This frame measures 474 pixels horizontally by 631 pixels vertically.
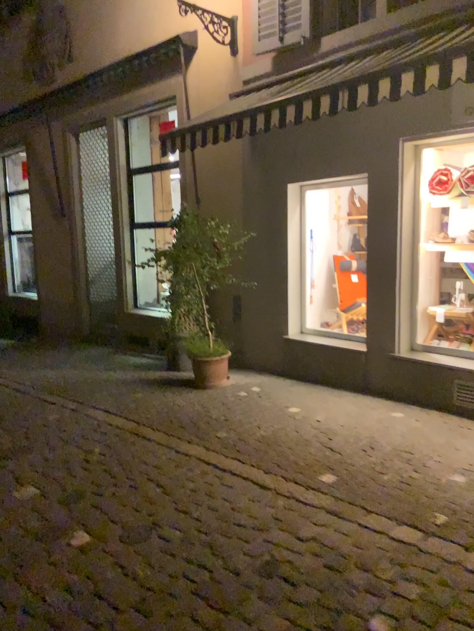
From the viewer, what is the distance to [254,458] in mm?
4000

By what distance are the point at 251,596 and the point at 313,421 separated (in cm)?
236

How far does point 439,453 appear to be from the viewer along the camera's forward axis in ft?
12.6

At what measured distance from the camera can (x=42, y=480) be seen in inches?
148

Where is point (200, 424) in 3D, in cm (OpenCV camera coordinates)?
(-33, 106, 482)

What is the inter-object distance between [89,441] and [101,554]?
5.90 feet

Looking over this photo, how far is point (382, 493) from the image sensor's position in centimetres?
334

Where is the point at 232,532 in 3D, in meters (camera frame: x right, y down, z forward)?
(-0.02, 1.28, 3.00)

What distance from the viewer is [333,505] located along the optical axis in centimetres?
323

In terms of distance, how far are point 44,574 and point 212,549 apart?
86 centimetres

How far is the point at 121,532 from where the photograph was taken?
304cm

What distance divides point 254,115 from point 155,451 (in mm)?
2903

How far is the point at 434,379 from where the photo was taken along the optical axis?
475 cm

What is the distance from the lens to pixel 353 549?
277cm

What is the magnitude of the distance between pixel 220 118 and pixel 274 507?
3.36 meters

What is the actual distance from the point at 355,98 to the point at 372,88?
13 centimetres

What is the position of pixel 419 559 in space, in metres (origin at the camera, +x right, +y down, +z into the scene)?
(0.93, 1.27, 2.65)

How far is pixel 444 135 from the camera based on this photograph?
4.50m
